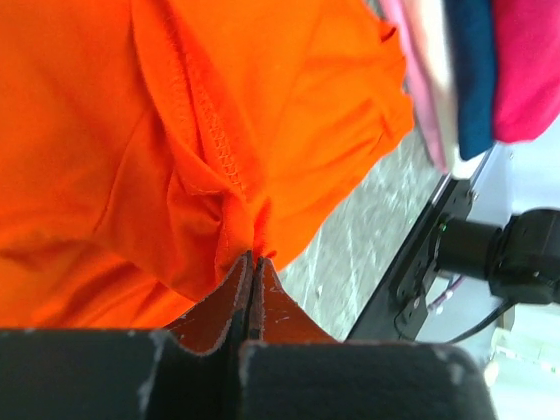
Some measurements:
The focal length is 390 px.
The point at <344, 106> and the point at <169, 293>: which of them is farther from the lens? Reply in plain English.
Between the point at <344, 106> and the point at <169, 293>, the greater distance from the camera belongs to the point at <344, 106>.
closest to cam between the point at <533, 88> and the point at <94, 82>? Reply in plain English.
In the depth comparison of the point at <533, 88> and the point at <94, 82>, the closer one is the point at <94, 82>.
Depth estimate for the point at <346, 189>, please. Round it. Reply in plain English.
From the lens, the point at <346, 189> is about 11 in away.
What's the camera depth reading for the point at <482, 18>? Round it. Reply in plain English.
The camera sees the point at <482, 18> at a depth of 11 in.
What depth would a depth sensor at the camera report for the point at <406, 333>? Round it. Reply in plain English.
The camera's distance to the point at <406, 333> comes out to 17 in.
